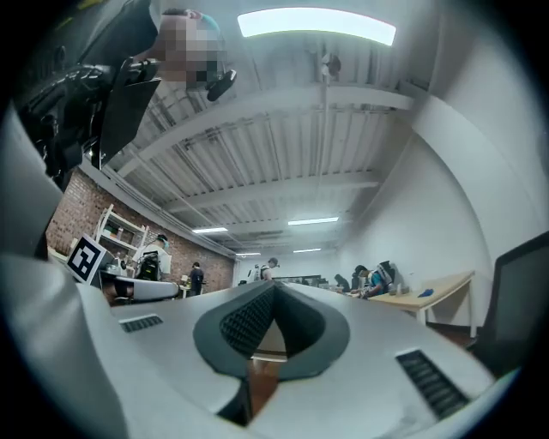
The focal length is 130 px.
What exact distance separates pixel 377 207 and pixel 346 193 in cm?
79.4

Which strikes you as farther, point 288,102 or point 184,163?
point 184,163

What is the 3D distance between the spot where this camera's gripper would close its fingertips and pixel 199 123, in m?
1.972

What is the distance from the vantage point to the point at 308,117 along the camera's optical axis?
58.49 inches

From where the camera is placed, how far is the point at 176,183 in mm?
2553

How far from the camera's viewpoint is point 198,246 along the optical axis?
15.706ft

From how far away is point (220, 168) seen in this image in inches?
89.95

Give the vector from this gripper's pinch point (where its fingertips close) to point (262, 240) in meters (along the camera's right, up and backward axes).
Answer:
(-0.484, -0.962, -5.077)

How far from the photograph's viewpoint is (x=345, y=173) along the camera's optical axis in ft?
7.937

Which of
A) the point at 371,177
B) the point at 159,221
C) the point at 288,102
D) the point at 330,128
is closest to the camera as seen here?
the point at 288,102

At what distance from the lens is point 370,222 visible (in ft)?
9.000

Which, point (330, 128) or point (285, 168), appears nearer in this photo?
point (330, 128)

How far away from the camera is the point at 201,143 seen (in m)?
1.778

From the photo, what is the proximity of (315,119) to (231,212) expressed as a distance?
3.025 m

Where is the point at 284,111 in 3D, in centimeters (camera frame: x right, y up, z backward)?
(13.3, 135.9, -141.2)

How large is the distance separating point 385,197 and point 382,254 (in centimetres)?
124.4

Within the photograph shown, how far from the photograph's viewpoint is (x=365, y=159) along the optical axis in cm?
205.1

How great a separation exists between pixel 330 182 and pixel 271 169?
119.8cm

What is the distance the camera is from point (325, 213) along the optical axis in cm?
370.7

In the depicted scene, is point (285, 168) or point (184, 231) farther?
point (184, 231)

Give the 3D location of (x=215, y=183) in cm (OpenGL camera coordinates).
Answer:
(-126.6, 70.6, -262.8)

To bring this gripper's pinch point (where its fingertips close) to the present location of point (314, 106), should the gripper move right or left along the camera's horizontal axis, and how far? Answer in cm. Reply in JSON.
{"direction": "right", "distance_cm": 52.8}

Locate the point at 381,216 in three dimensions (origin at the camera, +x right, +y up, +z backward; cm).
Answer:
(230.9, -2.1, -232.6)

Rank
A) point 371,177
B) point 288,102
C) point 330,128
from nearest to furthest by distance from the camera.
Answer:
point 288,102 < point 330,128 < point 371,177

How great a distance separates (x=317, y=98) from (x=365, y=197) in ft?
8.594

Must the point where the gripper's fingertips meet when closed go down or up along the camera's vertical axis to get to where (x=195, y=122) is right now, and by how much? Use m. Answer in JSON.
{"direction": "up", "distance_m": 1.249}

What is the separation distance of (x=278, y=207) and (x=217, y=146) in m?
2.109
